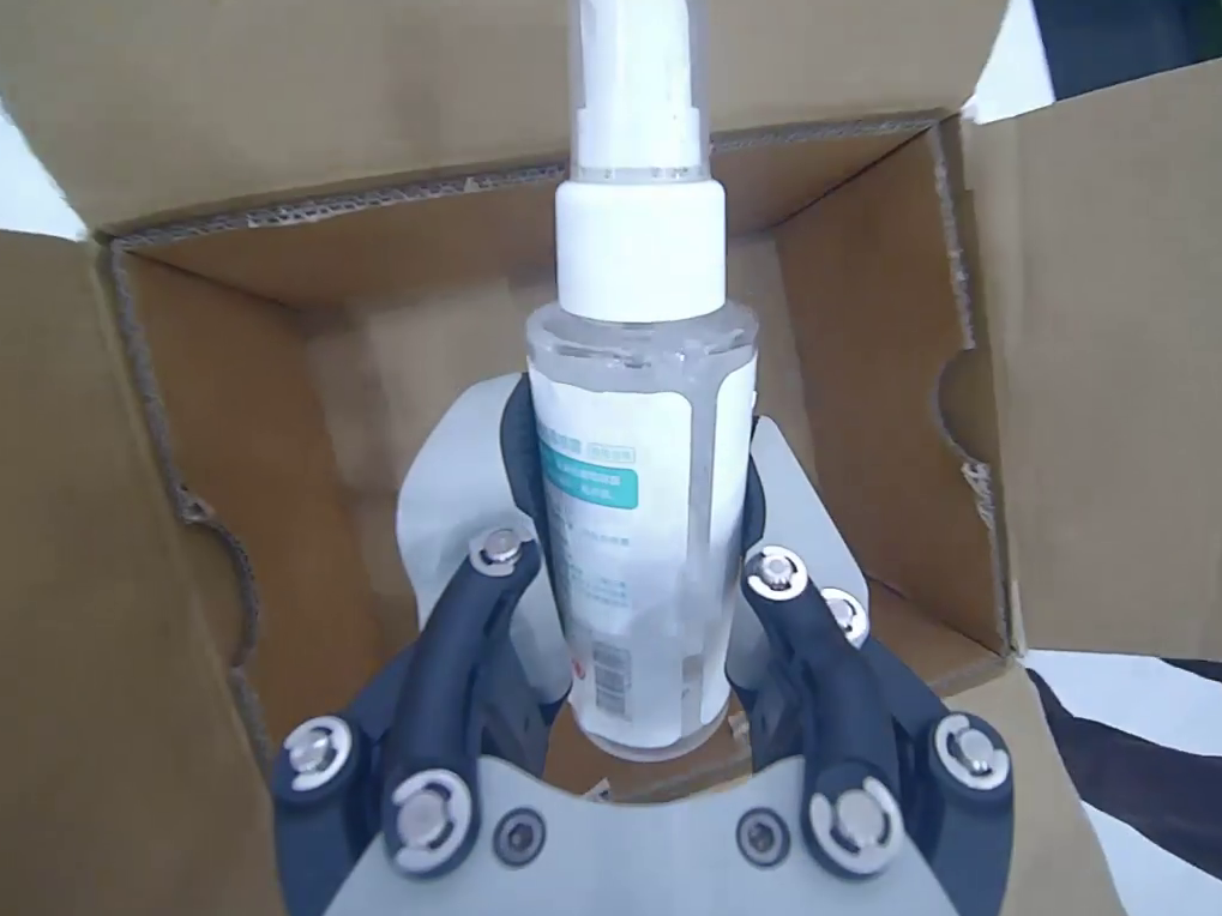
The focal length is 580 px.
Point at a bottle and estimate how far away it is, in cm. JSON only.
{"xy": [640, 363], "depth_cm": 9.2}
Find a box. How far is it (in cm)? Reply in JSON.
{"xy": [1067, 373], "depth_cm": 22.5}
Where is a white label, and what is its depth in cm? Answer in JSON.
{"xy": [646, 610], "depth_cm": 11.2}
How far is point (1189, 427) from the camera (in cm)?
20.4
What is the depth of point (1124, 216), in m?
0.202
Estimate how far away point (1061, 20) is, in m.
0.627
